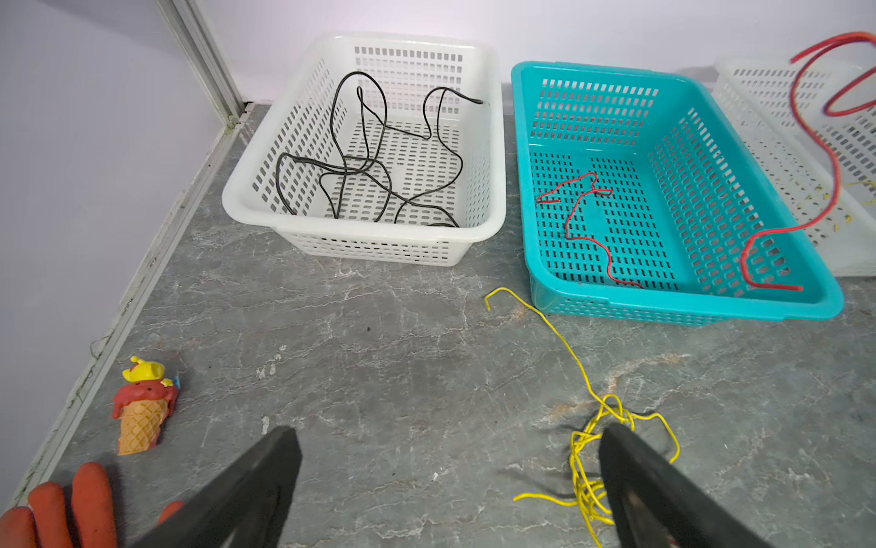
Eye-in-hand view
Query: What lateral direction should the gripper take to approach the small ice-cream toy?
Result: Left.
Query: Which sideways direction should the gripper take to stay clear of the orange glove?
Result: Right.
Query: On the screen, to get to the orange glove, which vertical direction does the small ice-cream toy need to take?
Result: Down.
